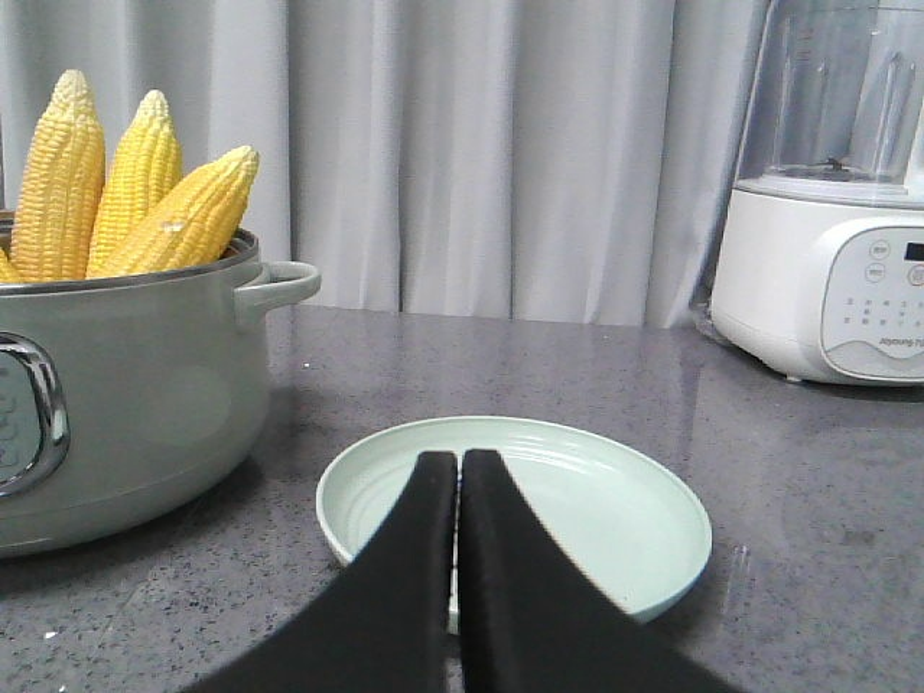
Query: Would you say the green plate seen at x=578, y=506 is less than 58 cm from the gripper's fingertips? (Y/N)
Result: Y
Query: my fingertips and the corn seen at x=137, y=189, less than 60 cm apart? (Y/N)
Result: Y
